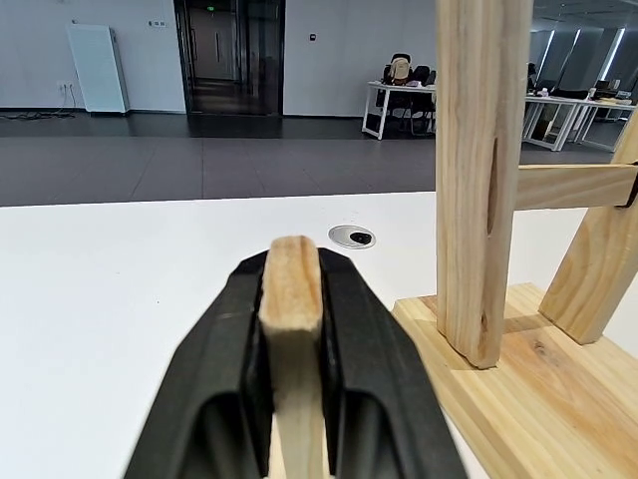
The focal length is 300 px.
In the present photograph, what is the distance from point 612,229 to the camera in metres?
0.186

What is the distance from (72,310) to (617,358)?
382mm

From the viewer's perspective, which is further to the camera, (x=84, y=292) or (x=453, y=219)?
(x=84, y=292)

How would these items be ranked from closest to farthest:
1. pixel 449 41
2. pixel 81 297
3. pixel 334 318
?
pixel 334 318
pixel 449 41
pixel 81 297

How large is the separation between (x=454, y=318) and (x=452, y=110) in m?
0.115

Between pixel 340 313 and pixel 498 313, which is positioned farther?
pixel 498 313

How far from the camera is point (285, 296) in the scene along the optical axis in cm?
6.8

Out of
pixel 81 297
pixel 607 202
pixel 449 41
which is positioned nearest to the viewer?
pixel 449 41

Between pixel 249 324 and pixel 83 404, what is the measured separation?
17.2cm

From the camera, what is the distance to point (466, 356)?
7.16 inches

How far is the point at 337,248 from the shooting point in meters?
0.328

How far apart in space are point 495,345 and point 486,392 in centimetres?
2.6

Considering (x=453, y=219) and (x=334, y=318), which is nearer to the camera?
(x=334, y=318)

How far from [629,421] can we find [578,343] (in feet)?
0.182

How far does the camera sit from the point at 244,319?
0.207 feet

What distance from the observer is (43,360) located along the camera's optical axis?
188 millimetres

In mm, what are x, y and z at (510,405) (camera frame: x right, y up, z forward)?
(106, -84, 162)

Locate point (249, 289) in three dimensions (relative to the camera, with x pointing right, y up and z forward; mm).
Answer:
(-15, -10, 71)

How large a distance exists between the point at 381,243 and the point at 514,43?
0.244 metres

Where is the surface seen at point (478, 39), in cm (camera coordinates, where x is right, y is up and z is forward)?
(6.4, 8.1, 11.6)

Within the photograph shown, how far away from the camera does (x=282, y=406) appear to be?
0.072 metres

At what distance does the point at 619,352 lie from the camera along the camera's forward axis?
0.202 metres

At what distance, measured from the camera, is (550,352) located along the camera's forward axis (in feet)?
0.648
